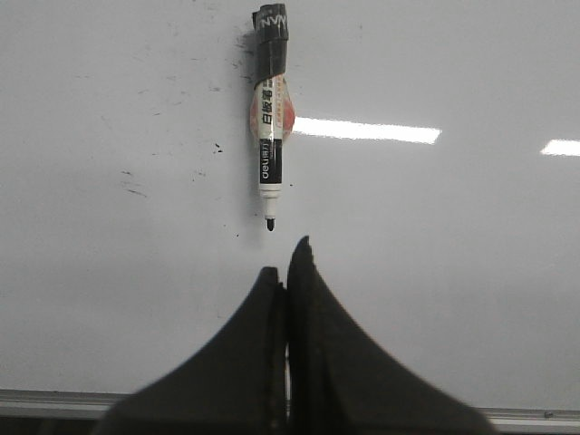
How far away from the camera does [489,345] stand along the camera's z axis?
32.3 cm

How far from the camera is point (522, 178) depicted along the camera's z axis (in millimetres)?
313

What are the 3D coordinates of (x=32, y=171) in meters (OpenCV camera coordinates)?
(-0.167, -0.017, 0.289)

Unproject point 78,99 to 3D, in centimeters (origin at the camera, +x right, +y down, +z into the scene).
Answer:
(-13.6, -6.3, 28.7)

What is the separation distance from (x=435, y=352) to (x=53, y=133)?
30.0cm

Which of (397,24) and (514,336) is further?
(514,336)

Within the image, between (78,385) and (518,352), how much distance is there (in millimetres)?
311

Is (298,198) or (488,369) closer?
(298,198)

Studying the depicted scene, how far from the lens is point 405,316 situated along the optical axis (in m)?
0.316

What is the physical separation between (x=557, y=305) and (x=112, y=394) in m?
0.321

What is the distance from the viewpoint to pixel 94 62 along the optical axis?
285 millimetres

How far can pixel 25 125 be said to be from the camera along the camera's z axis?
286 millimetres

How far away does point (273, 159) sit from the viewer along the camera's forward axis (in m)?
0.273

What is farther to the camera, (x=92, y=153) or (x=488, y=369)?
(x=488, y=369)

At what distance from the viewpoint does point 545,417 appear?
1.083ft

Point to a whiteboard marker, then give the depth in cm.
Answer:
(270, 109), 27.0 cm

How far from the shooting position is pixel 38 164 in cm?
28.9

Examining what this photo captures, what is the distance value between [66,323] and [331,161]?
0.683 feet
